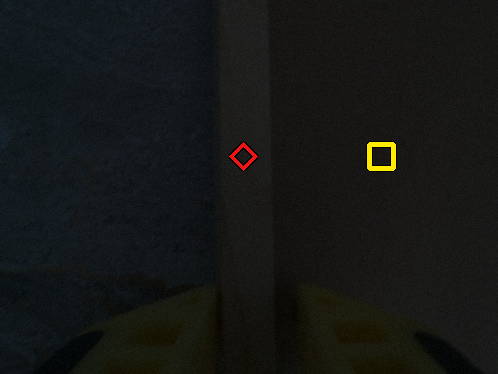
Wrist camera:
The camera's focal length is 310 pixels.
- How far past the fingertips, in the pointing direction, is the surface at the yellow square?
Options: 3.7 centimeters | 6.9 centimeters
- 3.7 centimeters
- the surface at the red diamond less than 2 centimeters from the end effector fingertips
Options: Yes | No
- No
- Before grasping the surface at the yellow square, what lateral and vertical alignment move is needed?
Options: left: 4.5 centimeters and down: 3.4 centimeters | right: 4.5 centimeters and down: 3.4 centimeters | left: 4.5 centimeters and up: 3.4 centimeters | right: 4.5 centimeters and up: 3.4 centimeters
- right: 4.5 centimeters and up: 3.4 centimeters
